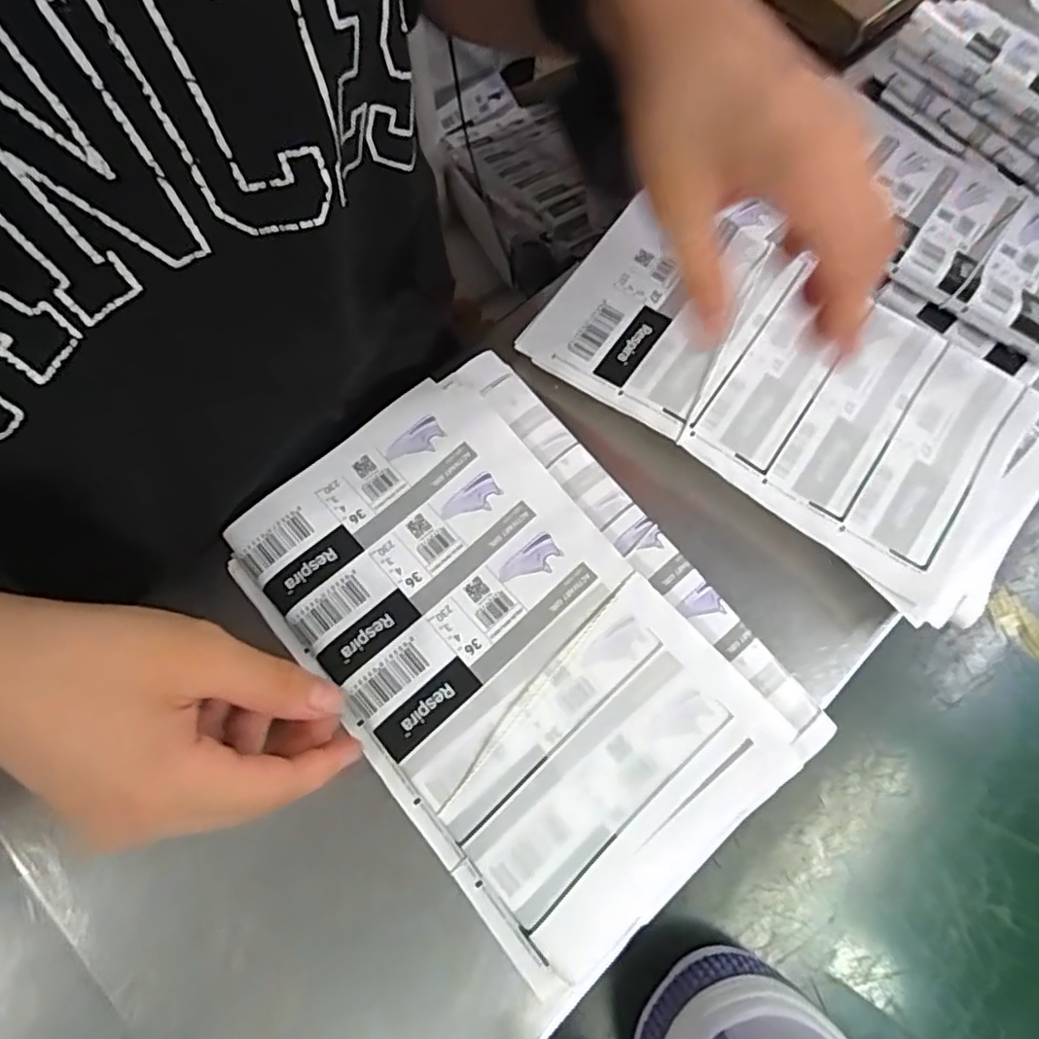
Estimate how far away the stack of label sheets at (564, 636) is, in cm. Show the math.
Opposite edges: (328, 452), (695, 872)
Real size ≈ 26.4 cm
Size in the image = √((695 - 328)² + (872 - 452)²) = 558 px
Focal length ≈ 640 px
Depth = focal length · real size / size in the image = 640 · 26.4 / 558 = 30.3 cm
